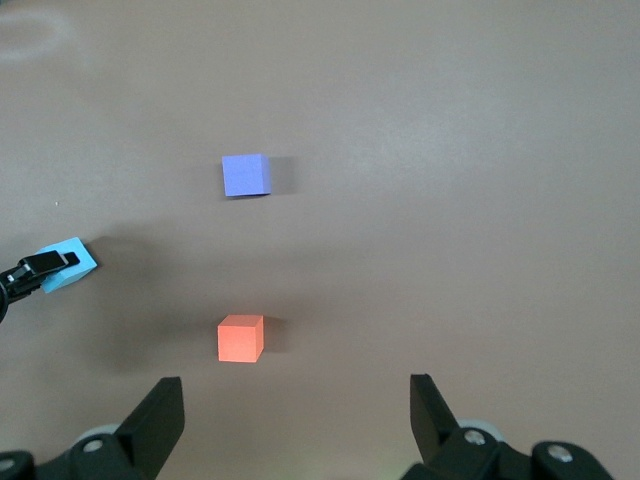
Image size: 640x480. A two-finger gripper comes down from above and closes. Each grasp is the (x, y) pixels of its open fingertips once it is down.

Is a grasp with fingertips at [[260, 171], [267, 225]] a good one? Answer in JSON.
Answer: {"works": false, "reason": "finger_hits_object"}

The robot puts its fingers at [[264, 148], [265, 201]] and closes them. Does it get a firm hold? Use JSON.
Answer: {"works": true}

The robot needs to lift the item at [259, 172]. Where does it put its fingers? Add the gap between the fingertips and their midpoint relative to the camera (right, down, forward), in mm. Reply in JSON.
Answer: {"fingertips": [[247, 151], [251, 199]], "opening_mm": 75, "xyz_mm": [-115, -104, 610]}

